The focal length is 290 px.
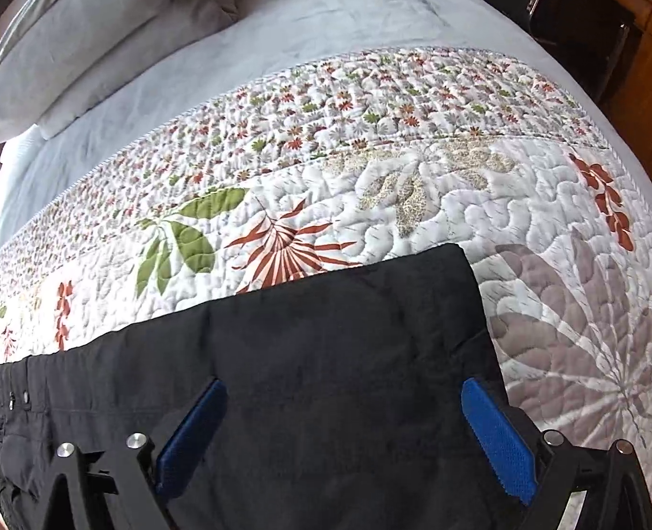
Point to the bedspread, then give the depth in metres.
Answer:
[559,255], 0.149 metres

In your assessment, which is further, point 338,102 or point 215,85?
point 215,85

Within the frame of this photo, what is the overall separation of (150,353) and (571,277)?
28.0cm

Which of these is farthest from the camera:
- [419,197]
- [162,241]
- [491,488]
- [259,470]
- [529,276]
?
[162,241]

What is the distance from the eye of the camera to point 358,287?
5.81 inches

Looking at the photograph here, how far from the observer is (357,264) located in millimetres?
176

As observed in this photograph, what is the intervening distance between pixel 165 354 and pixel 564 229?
28.0 cm

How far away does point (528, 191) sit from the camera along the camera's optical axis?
6.69 inches

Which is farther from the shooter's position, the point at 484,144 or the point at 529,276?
the point at 484,144

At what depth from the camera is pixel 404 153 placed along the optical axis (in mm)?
201

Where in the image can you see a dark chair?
(574, 21)

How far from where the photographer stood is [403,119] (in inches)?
8.52

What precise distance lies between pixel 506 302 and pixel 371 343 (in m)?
0.087

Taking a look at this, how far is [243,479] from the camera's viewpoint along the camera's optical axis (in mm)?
120

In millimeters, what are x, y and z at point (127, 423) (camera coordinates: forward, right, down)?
(143, -138, 102)

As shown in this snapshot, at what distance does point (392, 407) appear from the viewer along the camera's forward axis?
0.120 m

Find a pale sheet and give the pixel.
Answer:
[321, 31]

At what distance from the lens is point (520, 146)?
18.5 cm

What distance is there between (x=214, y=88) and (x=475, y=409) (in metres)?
0.404

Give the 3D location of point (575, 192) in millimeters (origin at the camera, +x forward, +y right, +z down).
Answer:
(162, 192, -64)
